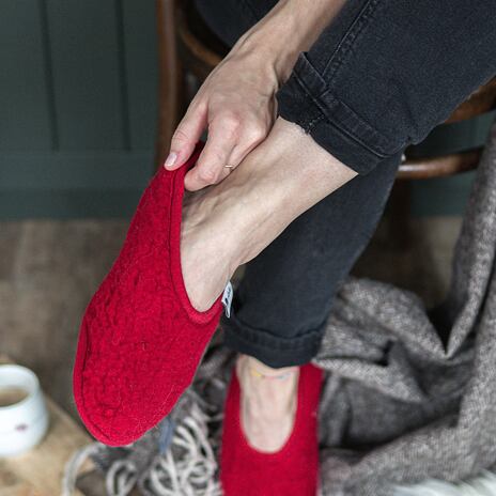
<question>Is the red wool slipper seen at [141, 324]'s width bigger than 0.24 m?</question>
<answer>Nope</answer>
<question>What would the red wool slipper seen at [141, 324] measure tip to tip?</question>
<answer>Roughly 0.247 m</answer>
<question>Let me know the depth of the red wool slipper seen at [141, 324].</question>
<answer>Roughly 1.042 m</answer>
